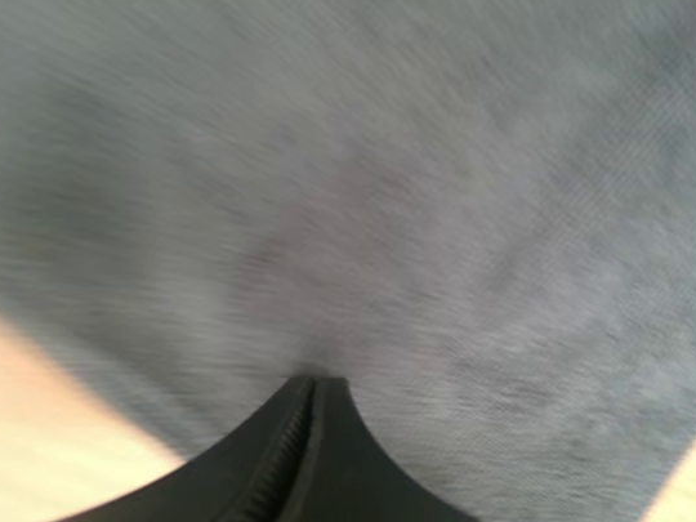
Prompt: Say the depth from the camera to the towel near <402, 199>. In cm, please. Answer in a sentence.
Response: The towel near <402, 199> sits 12.4 centimeters from the camera.

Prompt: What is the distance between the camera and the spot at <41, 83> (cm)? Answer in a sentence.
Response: From where the picture was taken, the spot at <41, 83> is about 10.1 centimeters away.

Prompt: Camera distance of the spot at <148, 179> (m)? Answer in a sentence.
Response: The camera is separated from the spot at <148, 179> by 0.108 meters.

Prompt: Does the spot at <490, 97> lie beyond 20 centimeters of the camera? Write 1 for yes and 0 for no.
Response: 0

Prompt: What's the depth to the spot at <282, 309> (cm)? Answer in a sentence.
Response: Seen from the camera, the spot at <282, 309> lies at a depth of 11.9 centimeters.

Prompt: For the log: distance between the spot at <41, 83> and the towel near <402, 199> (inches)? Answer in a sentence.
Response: The spot at <41, 83> and the towel near <402, 199> sit about 3.1 inches from each other.

